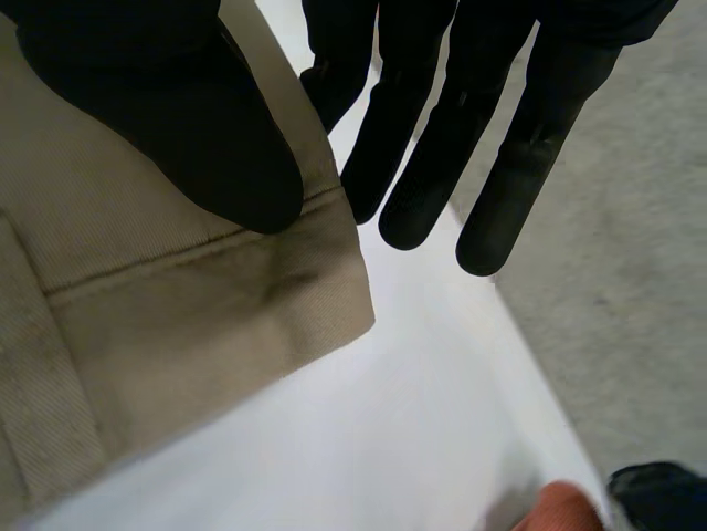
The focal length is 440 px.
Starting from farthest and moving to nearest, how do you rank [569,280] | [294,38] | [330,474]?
[569,280]
[294,38]
[330,474]

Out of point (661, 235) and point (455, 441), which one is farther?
point (661, 235)

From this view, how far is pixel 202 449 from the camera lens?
177 millimetres

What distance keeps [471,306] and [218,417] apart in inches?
14.02

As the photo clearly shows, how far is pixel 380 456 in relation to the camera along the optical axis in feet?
0.842

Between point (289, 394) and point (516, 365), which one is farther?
point (516, 365)

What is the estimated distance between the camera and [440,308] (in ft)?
1.375

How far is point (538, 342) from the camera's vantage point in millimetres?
579

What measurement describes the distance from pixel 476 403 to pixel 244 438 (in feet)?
0.829

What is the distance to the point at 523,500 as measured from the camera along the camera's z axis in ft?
1.205

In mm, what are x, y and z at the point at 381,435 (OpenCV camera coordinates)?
(20, 106, 265)

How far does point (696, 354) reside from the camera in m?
0.494

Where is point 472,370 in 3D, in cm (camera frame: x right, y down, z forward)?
(11.6, 10.2, 41.1)

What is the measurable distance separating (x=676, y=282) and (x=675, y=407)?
0.502 feet

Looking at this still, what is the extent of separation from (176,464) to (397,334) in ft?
0.646

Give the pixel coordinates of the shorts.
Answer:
[166,300]

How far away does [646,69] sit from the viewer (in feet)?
1.536

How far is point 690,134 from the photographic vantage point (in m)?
0.460
